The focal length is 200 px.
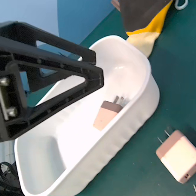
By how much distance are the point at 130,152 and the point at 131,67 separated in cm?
15.0

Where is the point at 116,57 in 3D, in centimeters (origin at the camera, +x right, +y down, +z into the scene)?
(3.6, -6.9, 37.6)

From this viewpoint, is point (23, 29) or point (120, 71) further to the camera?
point (120, 71)

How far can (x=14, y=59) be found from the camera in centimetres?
14.4

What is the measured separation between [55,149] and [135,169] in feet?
0.593

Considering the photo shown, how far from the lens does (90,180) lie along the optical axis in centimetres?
31.4

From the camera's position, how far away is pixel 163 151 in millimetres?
237

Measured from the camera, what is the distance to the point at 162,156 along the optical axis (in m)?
0.235

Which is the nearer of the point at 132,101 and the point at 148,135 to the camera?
the point at 132,101

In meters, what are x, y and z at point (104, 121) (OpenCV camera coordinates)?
(0.013, 0.035, 0.332)

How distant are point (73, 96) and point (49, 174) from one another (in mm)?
234

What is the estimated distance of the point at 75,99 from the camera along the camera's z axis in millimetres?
158

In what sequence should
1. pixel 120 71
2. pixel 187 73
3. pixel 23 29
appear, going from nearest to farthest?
pixel 23 29
pixel 187 73
pixel 120 71

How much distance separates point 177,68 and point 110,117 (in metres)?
0.132

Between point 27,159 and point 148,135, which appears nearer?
point 148,135

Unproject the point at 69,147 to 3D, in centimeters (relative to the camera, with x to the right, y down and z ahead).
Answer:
(-4.9, 8.5, 38.8)

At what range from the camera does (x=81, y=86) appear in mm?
158

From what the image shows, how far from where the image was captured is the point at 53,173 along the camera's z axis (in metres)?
0.359

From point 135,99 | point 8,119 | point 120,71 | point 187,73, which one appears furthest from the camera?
point 120,71

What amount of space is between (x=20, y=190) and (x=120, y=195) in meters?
0.201

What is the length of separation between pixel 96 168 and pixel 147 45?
222 mm

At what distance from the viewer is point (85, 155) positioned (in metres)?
0.267

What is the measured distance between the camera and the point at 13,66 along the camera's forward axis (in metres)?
0.143
